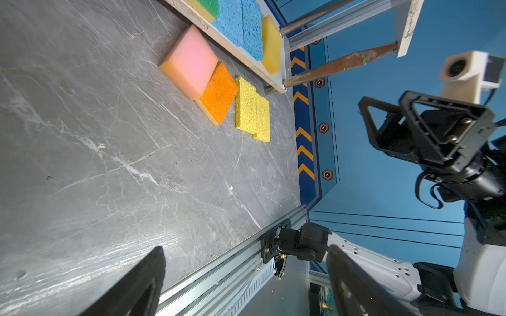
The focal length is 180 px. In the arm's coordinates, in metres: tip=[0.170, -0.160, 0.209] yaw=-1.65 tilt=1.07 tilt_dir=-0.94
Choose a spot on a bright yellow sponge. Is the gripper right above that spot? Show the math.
Bright yellow sponge: pixel (262, 135)
Spot straight below the gripper: (102, 216)
Offset right in the image: about 0.352 m
Offset up in the image: about 0.162 m
Image right, in the arm's axes = (cos(yaw), sin(yaw)) = (cos(-1.65), sin(-1.65)) = (-0.079, -0.997)
Image up, in the arm's axes = (-sin(yaw), cos(yaw)) = (0.997, -0.079)
Move = offset right * image right + offset up * image up = 0.352 * (-0.079, -0.997) + 0.162 * (0.997, -0.079) = (0.134, -0.364) m
Target = tip + move = (0.170, -0.160) + (0.134, -0.364) = (0.304, -0.524) m
Distance to move = sqrt(0.134^2 + (-0.364)^2) = 0.388 m
Lined up (within 0.02 m)? 0.388 >= 0.02, so no
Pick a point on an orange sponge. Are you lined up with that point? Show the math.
Orange sponge: pixel (215, 102)
Spot straight below the gripper: (102, 216)
Offset right in the image: about 0.157 m
Offset up in the image: about 0.184 m
Image right, in the arm's axes = (cos(yaw), sin(yaw)) = (cos(-1.65), sin(-1.65)) = (-0.079, -0.997)
Image up, in the arm's axes = (-sin(yaw), cos(yaw)) = (0.997, -0.079)
Move = offset right * image right + offset up * image up = 0.157 * (-0.079, -0.997) + 0.184 * (0.997, -0.079) = (0.171, -0.171) m
Target = tip + move = (0.170, -0.160) + (0.171, -0.171) = (0.341, -0.331) m
Distance to move = sqrt(0.171^2 + (-0.171)^2) = 0.242 m
Lined up (within 0.02 m)? 0.242 >= 0.02, so no
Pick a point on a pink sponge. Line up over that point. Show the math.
Pink sponge: pixel (188, 64)
Spot straight below the gripper: (102, 216)
Offset right in the image: about 0.085 m
Offset up in the image: about 0.217 m
Image right, in the arm's axes = (cos(yaw), sin(yaw)) = (cos(-1.65), sin(-1.65)) = (-0.079, -0.997)
Image up, in the arm's axes = (-sin(yaw), cos(yaw)) = (0.997, -0.079)
Move = offset right * image right + offset up * image up = 0.085 * (-0.079, -0.997) + 0.217 * (0.997, -0.079) = (0.210, -0.102) m
Target = tip + move = (0.170, -0.160) + (0.210, -0.102) = (0.380, -0.262) m
Distance to move = sqrt(0.210^2 + (-0.102)^2) = 0.233 m
Lined up before moving (within 0.02 m)? 0.233 >= 0.02, so no
